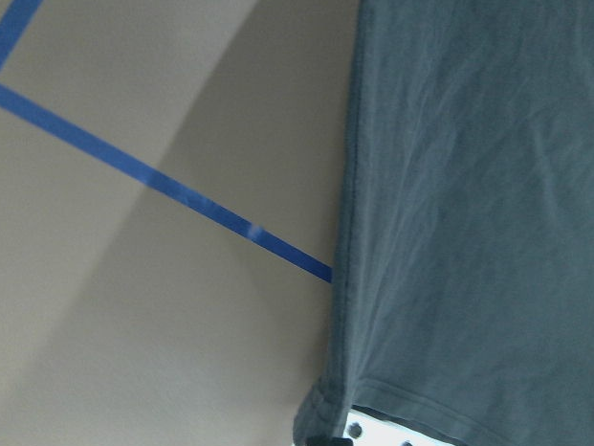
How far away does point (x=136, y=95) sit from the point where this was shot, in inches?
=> 9 inches
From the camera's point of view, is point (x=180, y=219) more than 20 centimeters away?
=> yes
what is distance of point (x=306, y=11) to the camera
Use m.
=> 0.26 meters
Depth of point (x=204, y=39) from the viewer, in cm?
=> 25 centimeters
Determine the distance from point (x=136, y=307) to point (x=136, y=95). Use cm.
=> 12 centimeters
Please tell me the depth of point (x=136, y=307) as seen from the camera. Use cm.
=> 25 centimeters
